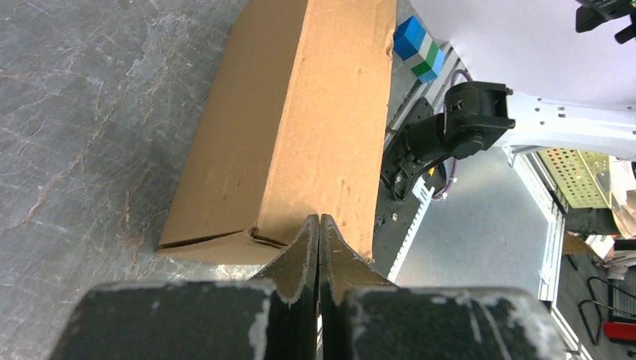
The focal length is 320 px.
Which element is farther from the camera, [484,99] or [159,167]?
[484,99]

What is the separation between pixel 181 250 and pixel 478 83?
38.9cm

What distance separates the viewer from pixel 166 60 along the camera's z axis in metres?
0.316

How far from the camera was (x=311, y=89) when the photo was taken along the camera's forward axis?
0.165m

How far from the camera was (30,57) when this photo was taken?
0.827 feet

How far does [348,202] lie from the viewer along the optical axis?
0.529 ft

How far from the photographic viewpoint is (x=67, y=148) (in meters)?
0.254

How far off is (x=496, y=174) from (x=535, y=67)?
224 millimetres

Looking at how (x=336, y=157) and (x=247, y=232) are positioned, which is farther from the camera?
(x=336, y=157)

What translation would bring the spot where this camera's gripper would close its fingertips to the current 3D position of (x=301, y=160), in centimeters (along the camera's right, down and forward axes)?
(-0.8, -2.8, 0.3)

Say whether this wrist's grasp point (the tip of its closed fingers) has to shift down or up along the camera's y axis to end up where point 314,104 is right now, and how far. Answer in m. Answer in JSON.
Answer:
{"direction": "up", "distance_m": 0.057}

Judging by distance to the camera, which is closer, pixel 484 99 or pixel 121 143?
pixel 121 143

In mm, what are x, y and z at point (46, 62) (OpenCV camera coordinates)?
(-222, -95, 258)

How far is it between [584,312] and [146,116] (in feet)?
12.039

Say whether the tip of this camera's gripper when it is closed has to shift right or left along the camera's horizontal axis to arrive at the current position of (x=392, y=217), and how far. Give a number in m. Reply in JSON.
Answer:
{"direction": "right", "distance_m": 0.099}

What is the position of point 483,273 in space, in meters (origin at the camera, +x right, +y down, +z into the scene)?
(0.284, 0.164, 0.573)

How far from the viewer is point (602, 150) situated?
413 mm

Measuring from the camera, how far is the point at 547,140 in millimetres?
412

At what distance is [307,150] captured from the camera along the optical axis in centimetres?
15.5

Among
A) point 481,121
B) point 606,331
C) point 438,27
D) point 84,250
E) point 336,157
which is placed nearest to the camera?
point 336,157

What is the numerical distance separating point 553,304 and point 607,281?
11.525 ft

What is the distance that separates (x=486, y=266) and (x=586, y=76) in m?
0.415

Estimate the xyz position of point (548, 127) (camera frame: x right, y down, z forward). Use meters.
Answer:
(0.277, -0.066, 0.395)

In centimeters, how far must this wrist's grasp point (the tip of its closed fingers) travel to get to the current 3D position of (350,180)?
2.9

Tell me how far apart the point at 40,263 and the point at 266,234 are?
20.7 cm

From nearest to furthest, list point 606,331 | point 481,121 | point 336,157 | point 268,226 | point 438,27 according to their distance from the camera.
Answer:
point 268,226 < point 336,157 < point 481,121 < point 438,27 < point 606,331

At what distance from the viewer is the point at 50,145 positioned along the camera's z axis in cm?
24.8
